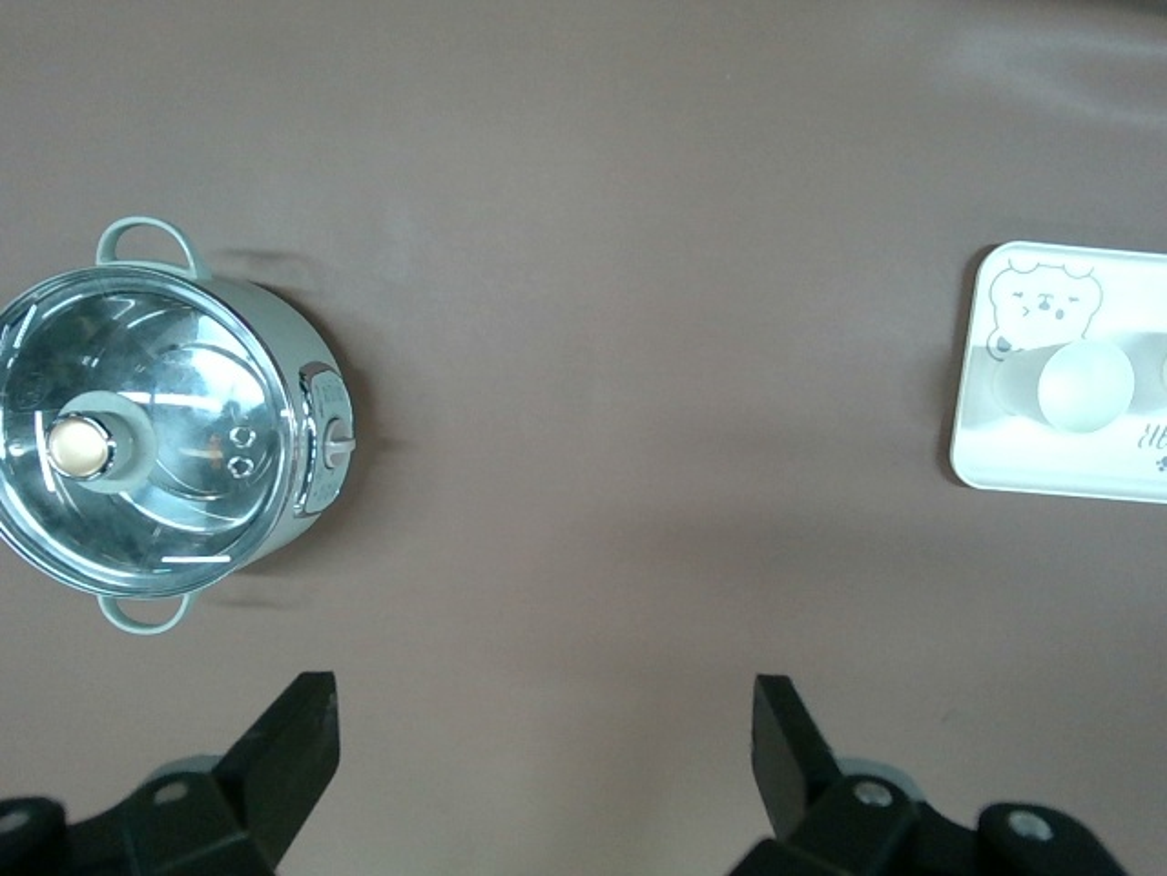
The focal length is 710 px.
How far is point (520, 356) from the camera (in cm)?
63.3
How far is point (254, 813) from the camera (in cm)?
11.6
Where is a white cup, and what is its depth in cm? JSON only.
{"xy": [1076, 387], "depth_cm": 55.8}
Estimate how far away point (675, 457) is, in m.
0.646
